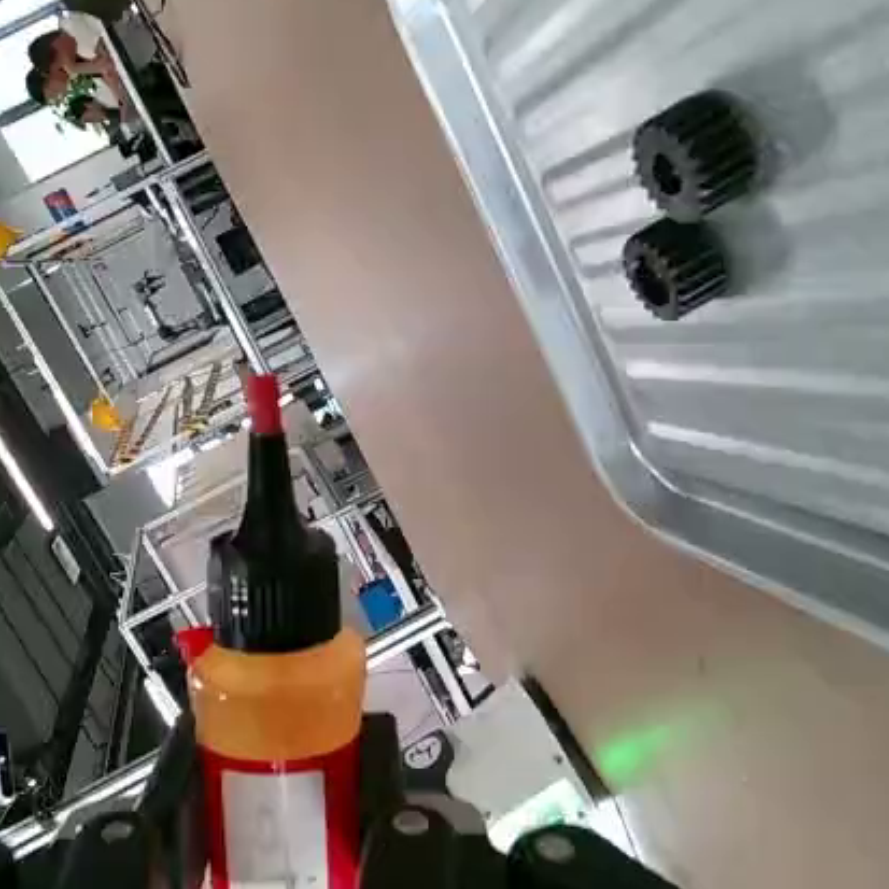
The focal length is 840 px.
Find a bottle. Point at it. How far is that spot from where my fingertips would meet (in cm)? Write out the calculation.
Where the fingertips would meet: pixel (291, 745), depth ≈ 15.6 cm
Bottle: pixel (278, 670), depth ≈ 12.5 cm
Forward = object depth - fingertip depth = 12.5 - 15.6 = -3.1 cm
Right of the fingertips ≈ 0.0 cm
Down from the fingertips ≈ -2.2 cm
Distance = √(forward² + right² + down²) = √((-3.1)² + 0.0² + (-2.2)²) = 3.8 cm
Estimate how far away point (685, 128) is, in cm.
15.3
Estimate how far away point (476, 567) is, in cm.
76.2
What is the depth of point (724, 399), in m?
0.202
